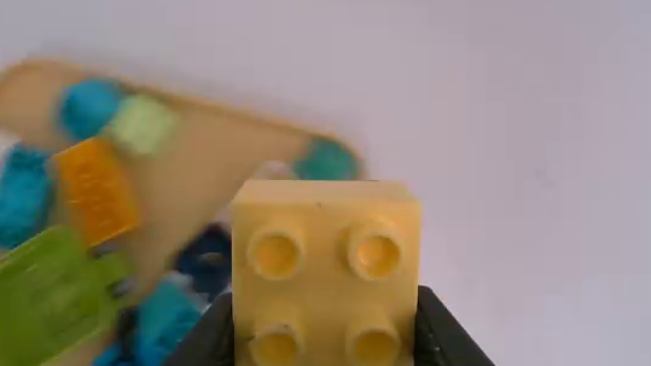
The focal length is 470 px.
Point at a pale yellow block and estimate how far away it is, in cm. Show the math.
Pixel: (326, 250)
Endpoints: (233, 295), (416, 295)
Apparent span = 416 − 233 = 183 px
Real span ≈ 3.2 cm
Depth = focal length × real span ÷ apparent span = 470 × 3.2 ÷ 183 = 8.2 cm
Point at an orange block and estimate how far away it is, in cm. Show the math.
Pixel: (98, 195)
Endpoints: (79, 143), (113, 237)
Apparent span = √((113 − 79)² + (237 − 143)²) = 100 px
Real span ≈ 6.5 cm
Depth = focal length × real span ÷ apparent span = 470 × 6.5 ÷ 100 = 30.6 cm
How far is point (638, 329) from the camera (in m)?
0.300
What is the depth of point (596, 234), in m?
0.314
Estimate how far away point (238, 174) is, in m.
0.316
